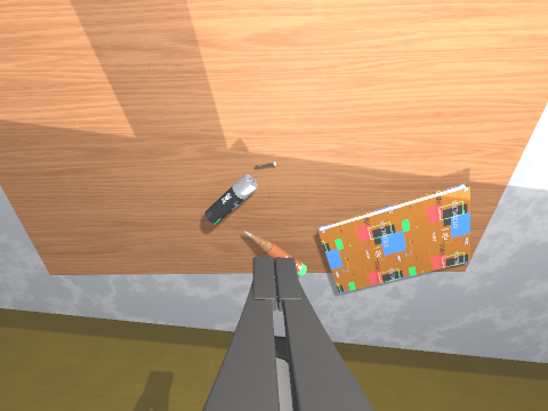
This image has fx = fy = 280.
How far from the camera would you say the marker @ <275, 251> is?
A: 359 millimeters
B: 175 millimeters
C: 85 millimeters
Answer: A
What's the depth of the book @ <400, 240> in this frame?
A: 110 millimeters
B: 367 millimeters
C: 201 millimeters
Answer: B
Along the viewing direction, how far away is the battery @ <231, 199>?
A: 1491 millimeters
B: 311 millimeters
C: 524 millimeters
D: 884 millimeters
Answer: B
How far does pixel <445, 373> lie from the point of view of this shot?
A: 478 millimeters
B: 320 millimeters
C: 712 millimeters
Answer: C
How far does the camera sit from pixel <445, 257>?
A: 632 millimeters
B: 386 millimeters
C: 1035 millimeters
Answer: B
